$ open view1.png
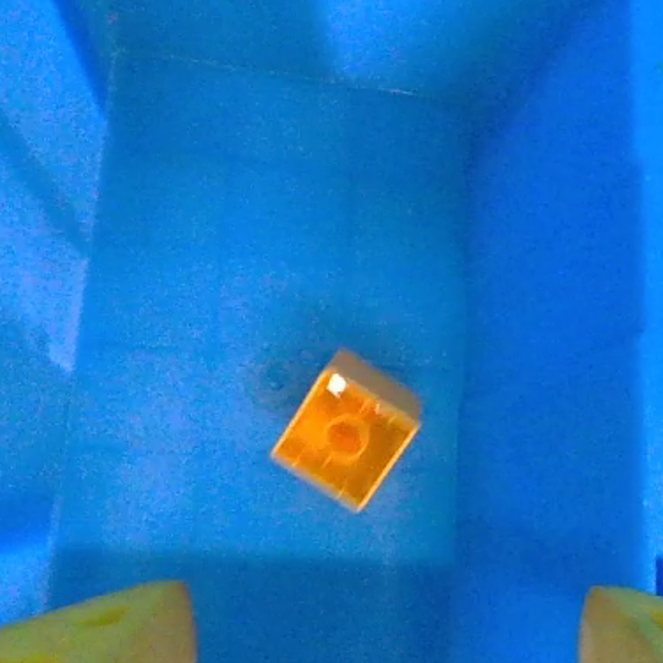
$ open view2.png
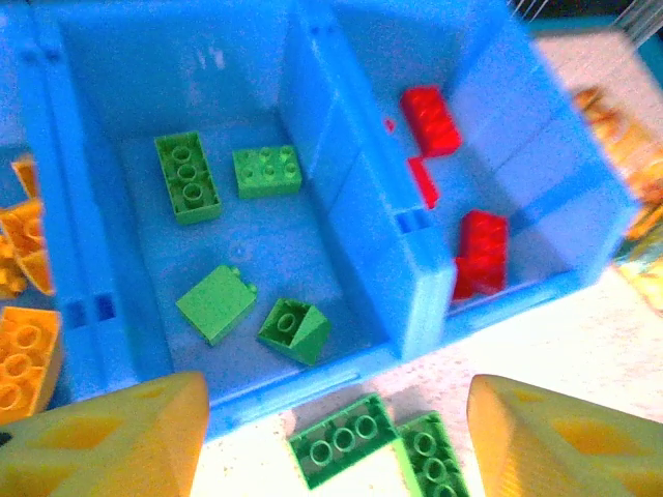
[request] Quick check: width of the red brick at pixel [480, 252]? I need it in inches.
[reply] About 1.4 inches.
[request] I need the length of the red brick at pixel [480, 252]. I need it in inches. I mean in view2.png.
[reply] About 2.7 inches.
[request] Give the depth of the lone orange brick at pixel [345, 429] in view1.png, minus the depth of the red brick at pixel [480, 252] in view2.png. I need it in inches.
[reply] -4.4 inches.
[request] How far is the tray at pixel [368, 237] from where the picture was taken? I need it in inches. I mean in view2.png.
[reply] About 9.5 inches.
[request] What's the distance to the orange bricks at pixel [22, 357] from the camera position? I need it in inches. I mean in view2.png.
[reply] About 8.8 inches.
